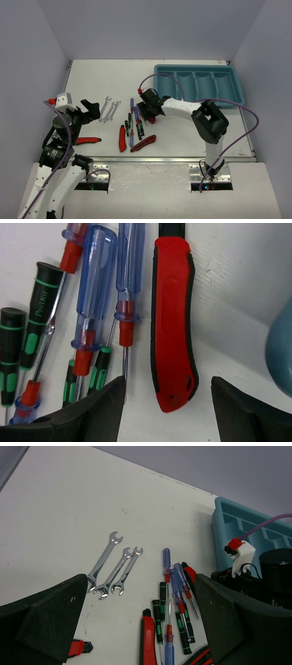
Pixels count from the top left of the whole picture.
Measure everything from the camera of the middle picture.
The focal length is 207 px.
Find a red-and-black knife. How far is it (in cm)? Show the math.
Location: (172, 317)
Edges: (151, 318), (189, 316)
Size in the image = sqrt((189 - 151)^2 + (318 - 316)^2) = 38 px
Physical size ≈ 3.0 cm
Depth = focal length * physical size / size in the image = 207 * 3.0 / 38 = 16.3 cm
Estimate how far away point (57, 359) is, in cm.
19.0
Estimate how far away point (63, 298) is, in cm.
17.3
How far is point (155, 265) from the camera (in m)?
0.152
